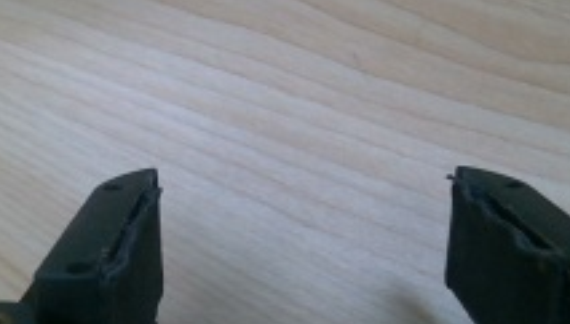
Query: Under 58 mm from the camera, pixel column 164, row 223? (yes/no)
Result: no
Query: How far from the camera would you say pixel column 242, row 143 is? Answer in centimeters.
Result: around 13.5 cm
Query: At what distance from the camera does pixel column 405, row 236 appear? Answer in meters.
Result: around 0.125 m
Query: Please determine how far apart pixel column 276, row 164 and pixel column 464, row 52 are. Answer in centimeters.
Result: around 6.0 cm
